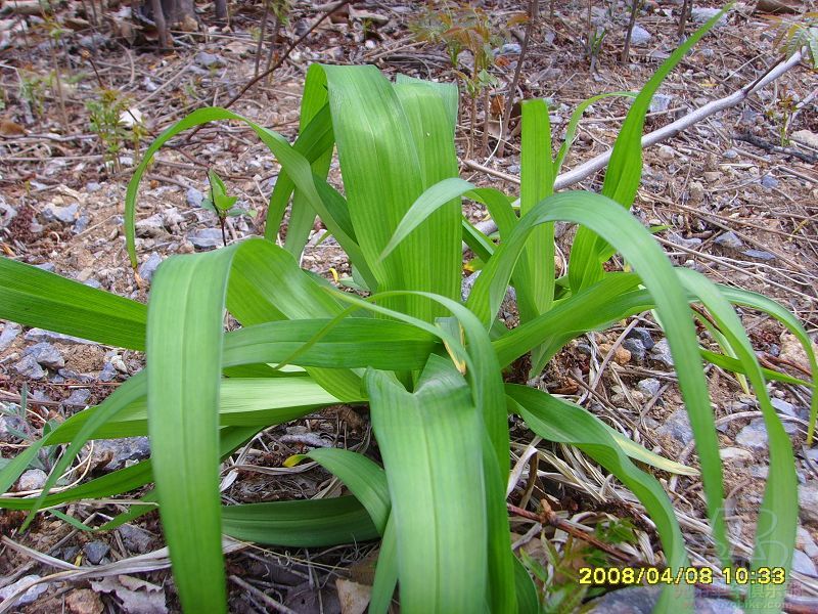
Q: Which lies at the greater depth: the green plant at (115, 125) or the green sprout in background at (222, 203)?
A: The green plant.
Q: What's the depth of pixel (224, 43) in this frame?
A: 52.2 inches.
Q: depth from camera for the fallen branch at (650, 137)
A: 38.1 inches.
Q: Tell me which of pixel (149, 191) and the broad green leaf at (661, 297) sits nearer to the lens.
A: The broad green leaf at (661, 297).
